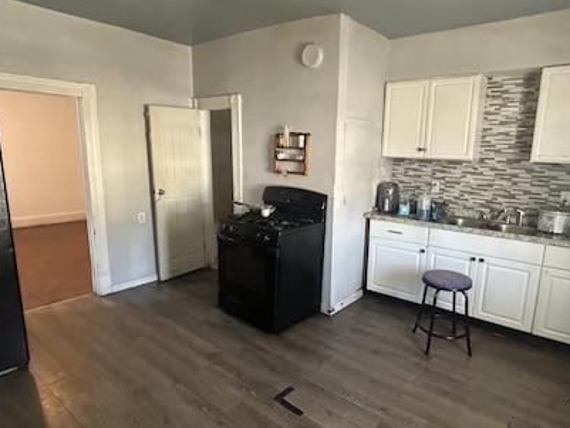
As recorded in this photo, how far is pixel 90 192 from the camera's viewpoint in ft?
12.3

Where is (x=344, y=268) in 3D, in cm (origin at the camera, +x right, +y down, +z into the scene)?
(59, 53, 355)

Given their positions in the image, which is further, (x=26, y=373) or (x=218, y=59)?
(x=218, y=59)

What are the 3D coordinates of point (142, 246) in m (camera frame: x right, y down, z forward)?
(-1.58, 0.37, 4.21)

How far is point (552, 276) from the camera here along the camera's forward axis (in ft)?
8.93

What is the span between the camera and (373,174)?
379cm

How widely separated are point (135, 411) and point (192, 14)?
10.2 ft

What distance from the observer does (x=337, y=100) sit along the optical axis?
316cm

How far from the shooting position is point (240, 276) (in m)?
3.26

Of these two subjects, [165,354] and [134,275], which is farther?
[134,275]

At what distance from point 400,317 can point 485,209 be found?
4.30 ft

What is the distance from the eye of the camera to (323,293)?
136 inches

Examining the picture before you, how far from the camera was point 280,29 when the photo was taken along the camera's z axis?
3474mm

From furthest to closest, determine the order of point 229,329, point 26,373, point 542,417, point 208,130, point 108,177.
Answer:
1. point 208,130
2. point 108,177
3. point 229,329
4. point 26,373
5. point 542,417

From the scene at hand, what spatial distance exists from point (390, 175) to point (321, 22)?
1694 mm

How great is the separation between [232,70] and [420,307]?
10.1ft

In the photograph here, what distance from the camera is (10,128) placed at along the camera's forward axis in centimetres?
655

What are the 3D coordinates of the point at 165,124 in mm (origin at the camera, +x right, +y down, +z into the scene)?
(-1298, -976, 4136)

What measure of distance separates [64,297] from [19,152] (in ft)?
13.8

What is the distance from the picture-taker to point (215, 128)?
4990mm

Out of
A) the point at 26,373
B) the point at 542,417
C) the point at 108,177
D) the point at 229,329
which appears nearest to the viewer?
the point at 542,417

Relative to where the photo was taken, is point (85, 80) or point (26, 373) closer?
point (26, 373)

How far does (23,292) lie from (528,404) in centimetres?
460
